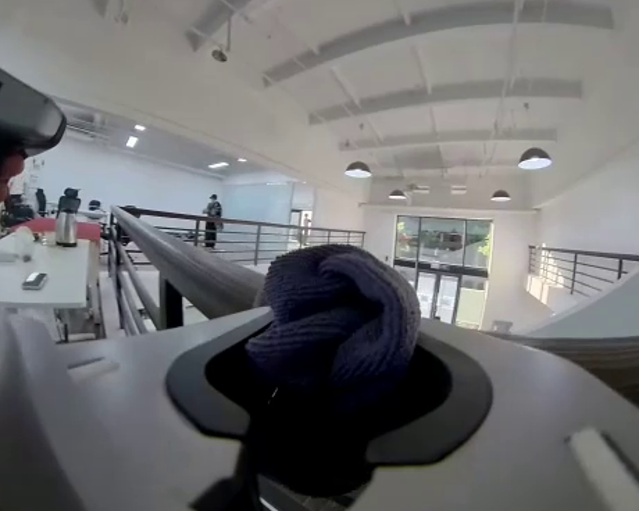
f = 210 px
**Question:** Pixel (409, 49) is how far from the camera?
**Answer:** 1.780 metres, roughly.

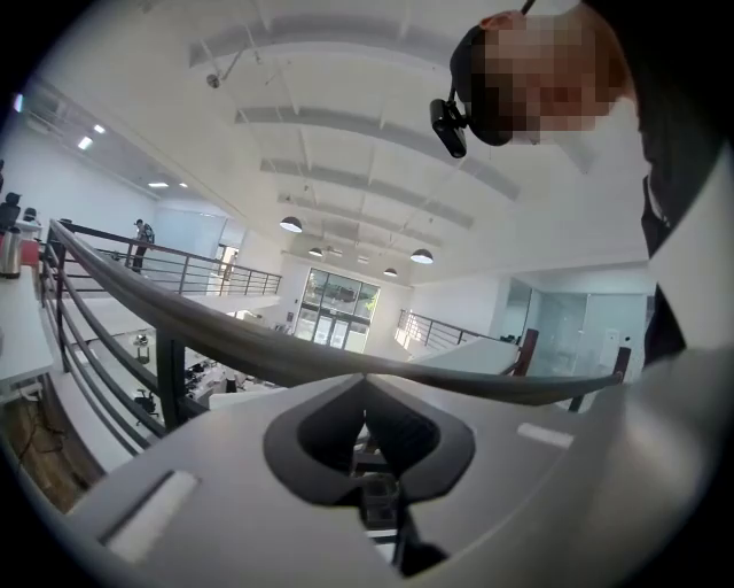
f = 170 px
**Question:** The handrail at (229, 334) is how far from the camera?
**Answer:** 0.200 metres, roughly.

